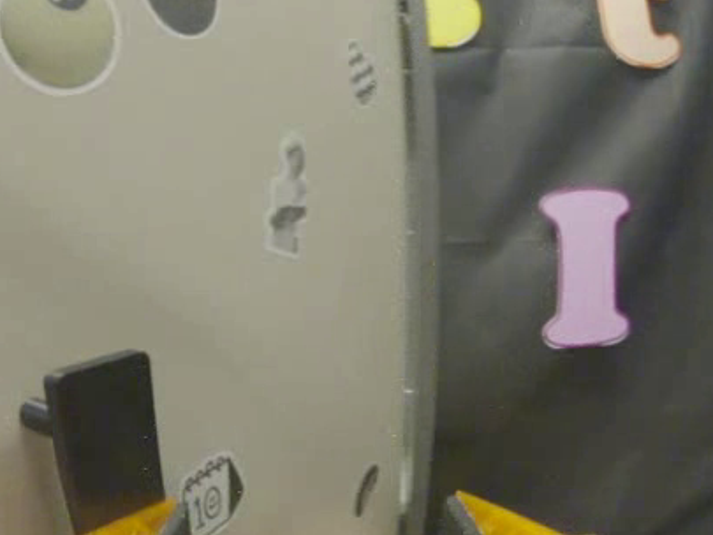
Measured from the camera, pixel (602, 465) is 0.997 m away.
Looking through the camera, pixel (463, 259) is about 0.985 m away.
Pixel (470, 182) appears at a camera distance of 0.973 m.
From where the picture was taken, pixel (608, 451) is about 0.993 m away.
